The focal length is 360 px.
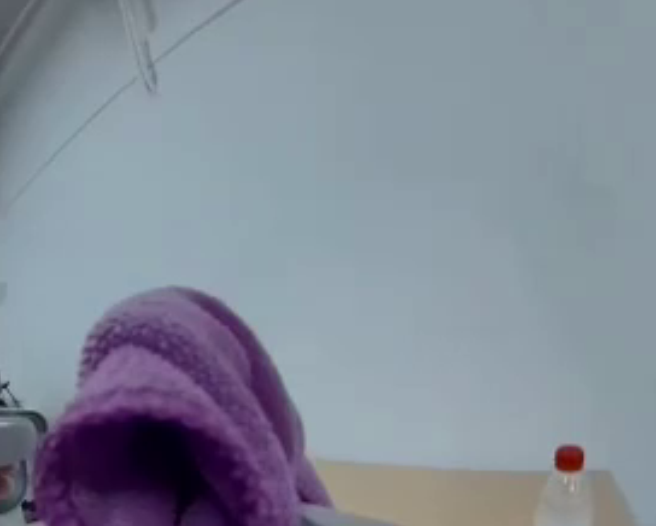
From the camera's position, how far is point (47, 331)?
156.3cm

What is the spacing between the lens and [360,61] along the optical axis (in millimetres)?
906

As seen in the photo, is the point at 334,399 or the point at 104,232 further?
the point at 104,232

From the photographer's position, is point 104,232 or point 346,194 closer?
point 346,194

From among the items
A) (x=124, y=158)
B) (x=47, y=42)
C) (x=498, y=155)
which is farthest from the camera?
(x=47, y=42)

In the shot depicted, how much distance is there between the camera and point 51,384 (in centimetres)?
153.8

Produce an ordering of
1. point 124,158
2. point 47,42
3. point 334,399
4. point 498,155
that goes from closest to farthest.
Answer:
point 498,155 < point 334,399 < point 124,158 < point 47,42

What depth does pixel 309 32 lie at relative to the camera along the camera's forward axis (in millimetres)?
958

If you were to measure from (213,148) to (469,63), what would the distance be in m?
0.730

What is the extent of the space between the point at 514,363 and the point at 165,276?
1061 millimetres

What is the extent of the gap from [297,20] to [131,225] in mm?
907

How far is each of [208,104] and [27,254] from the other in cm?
155.8

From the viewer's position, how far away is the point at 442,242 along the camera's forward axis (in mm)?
837

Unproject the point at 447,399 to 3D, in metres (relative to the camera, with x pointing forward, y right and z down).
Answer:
(0.814, 0.281, 0.295)

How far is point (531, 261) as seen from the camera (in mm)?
761

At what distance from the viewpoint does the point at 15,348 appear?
5.758ft

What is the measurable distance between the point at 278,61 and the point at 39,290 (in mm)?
1732

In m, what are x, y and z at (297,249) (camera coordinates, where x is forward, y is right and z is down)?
(0.980, -0.078, -0.036)

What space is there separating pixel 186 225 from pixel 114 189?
1.535 feet

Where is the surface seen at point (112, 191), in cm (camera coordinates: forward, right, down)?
(132.6, -85.9, -32.5)

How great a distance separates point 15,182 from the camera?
1.751 meters

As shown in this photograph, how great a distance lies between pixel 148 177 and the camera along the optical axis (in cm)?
122.7

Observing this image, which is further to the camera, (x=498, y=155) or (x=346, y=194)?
(x=346, y=194)
